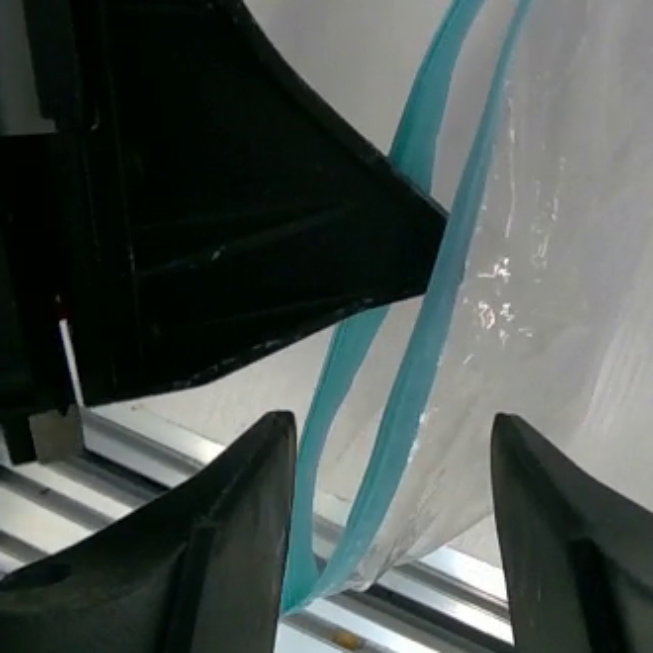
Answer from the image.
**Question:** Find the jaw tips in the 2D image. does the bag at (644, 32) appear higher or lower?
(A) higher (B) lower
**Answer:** A

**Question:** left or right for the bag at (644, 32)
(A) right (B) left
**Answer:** A

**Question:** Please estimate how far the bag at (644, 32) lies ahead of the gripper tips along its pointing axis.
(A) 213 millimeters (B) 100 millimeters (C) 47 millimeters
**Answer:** A

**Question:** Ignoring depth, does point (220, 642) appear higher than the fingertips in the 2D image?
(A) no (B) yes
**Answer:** A

